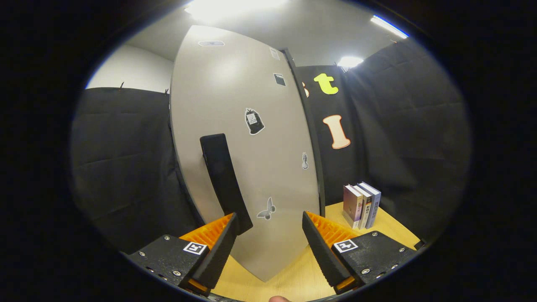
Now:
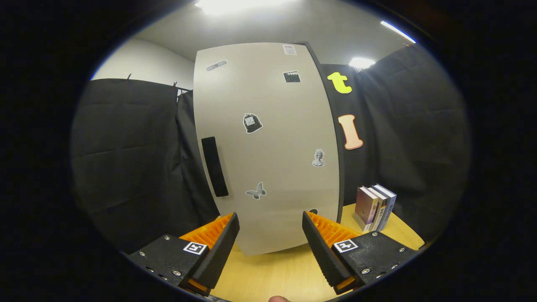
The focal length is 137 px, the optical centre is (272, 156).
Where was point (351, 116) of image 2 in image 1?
[338, 116]
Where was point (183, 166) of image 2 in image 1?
[178, 171]
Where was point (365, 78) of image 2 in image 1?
[351, 78]
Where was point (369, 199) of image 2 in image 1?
[354, 196]
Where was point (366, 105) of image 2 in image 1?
[353, 105]
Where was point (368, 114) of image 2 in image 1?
[355, 113]
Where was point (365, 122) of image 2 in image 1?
[352, 121]
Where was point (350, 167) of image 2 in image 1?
[335, 167]
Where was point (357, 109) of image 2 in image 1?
[343, 109]
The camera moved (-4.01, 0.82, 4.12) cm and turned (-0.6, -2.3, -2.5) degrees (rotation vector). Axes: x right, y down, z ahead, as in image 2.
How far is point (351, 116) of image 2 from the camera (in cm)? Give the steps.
In image 1: (338, 116)
Lens distortion: too large to triangulate
Depth ≈ 90.3 cm
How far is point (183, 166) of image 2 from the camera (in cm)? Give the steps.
In image 1: (178, 171)
Lens distortion: too large to triangulate
Depth ≈ 87.6 cm
